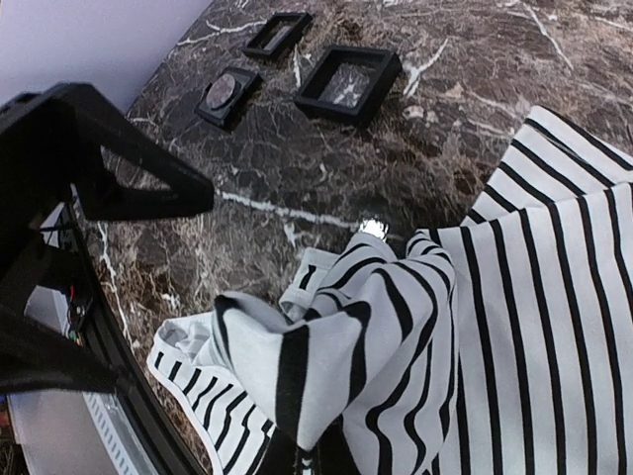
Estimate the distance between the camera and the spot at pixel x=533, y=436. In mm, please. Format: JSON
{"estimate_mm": 132}
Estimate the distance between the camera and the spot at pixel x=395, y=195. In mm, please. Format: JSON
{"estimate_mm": 221}
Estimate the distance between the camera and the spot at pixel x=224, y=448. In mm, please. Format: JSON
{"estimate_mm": 221}
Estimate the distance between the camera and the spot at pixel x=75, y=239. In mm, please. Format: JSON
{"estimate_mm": 446}
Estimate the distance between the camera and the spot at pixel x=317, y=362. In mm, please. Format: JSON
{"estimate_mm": 69}
